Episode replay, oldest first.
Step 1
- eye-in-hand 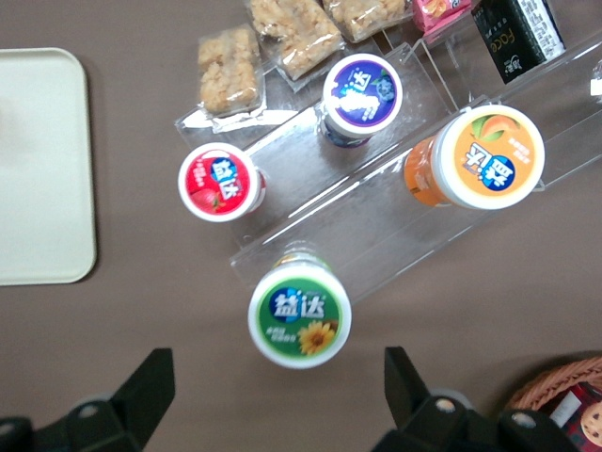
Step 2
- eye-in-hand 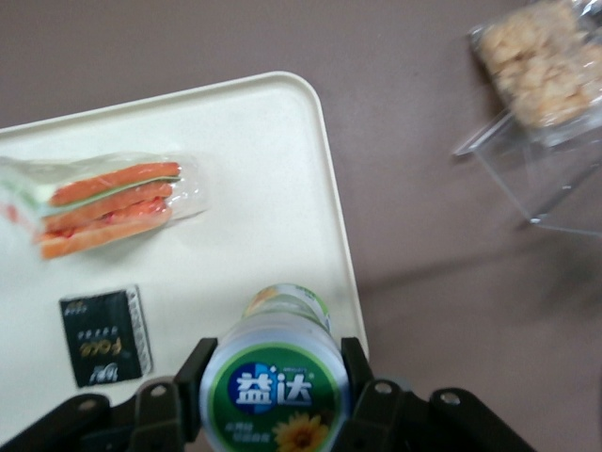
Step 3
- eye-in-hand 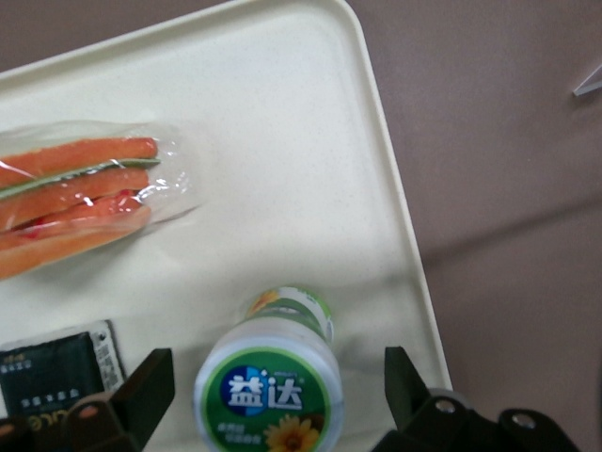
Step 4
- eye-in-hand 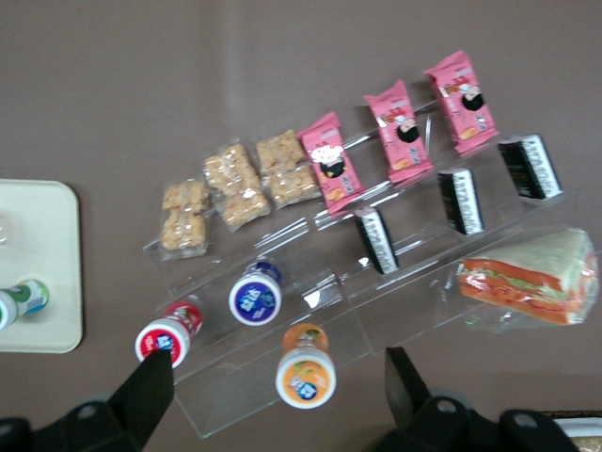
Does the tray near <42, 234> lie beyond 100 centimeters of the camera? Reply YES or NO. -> NO
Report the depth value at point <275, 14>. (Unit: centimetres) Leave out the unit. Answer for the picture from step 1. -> 38.3
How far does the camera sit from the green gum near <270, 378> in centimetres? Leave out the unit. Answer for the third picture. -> 12.4
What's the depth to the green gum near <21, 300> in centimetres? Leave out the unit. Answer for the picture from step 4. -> 51.4
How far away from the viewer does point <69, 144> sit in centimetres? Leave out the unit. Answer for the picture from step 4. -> 53.3
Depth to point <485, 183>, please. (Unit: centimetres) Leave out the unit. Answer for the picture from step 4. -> 54.0
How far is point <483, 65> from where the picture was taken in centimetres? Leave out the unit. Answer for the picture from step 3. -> 19.6
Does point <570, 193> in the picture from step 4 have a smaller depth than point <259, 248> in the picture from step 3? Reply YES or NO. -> NO
